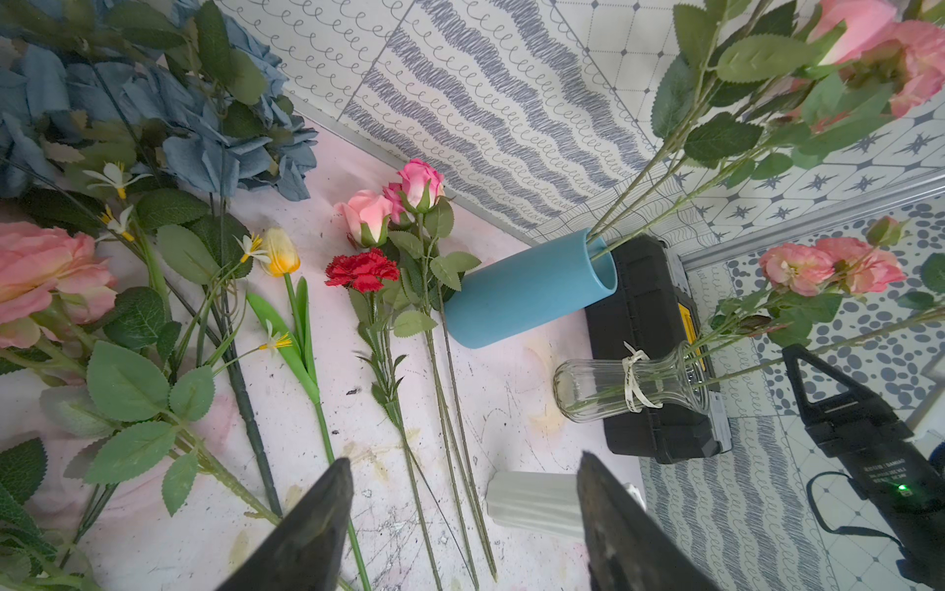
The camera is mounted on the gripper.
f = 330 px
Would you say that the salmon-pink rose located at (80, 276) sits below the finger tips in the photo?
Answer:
no
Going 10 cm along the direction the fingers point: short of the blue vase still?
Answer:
yes
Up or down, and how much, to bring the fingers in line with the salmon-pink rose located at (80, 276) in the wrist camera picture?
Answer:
up 0.6 cm
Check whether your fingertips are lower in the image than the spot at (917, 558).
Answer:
no
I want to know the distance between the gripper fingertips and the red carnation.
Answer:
26.1 cm
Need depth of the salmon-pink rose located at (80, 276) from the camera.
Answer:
19.4 cm
